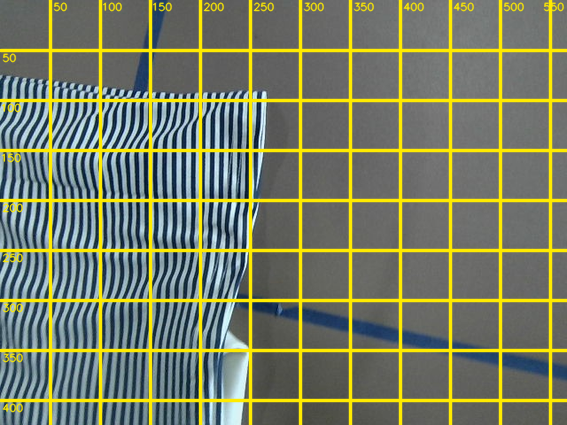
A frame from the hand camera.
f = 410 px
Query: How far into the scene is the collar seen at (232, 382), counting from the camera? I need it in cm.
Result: Roughly 26.6 centimeters
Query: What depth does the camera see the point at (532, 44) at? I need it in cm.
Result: Roughly 28.4 centimeters
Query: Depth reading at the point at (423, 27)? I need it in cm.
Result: Roughly 28.7 centimeters
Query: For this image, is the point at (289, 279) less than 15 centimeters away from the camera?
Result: No
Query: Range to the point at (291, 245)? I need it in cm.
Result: Roughly 28.0 centimeters
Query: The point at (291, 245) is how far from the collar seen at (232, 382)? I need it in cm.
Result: Roughly 9.6 centimeters
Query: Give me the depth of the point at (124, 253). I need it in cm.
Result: Roughly 28.1 centimeters
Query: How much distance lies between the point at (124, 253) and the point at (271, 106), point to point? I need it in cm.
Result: Roughly 14.4 centimeters
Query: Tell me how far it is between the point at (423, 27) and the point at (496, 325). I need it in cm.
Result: Roughly 21.0 centimeters
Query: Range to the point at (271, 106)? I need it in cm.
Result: Roughly 28.7 centimeters
